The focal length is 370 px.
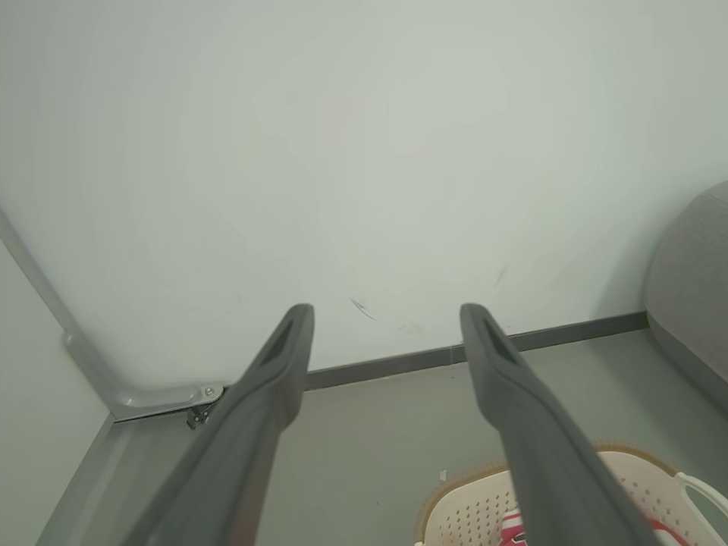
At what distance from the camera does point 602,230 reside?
0.609 m

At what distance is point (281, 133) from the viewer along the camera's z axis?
52.0cm

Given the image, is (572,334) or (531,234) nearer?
(531,234)

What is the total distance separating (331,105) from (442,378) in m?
0.522

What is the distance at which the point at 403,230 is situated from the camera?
60.0 centimetres

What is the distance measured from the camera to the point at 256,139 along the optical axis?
1.719 ft

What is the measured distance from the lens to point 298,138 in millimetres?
524

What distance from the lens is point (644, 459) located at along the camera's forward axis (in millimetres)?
377

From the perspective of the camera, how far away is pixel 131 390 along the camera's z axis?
0.713 meters

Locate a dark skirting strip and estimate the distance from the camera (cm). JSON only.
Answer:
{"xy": [403, 364], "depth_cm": 74.2}

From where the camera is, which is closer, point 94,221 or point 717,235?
point 717,235

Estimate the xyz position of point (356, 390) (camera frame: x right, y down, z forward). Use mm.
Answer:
(-14, 229, 738)

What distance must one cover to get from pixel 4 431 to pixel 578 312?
3.037 ft

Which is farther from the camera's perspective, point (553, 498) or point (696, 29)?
point (696, 29)

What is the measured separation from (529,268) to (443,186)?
0.231m

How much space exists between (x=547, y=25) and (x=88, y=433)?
3.015 ft

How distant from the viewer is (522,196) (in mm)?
575

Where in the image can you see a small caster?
(198, 415)

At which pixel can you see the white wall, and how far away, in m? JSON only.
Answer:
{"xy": [365, 152], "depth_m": 0.536}

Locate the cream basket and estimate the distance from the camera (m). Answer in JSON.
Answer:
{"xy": [465, 483], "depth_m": 0.388}

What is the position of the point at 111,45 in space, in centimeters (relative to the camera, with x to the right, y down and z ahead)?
(-31.3, -28.2, 46.1)
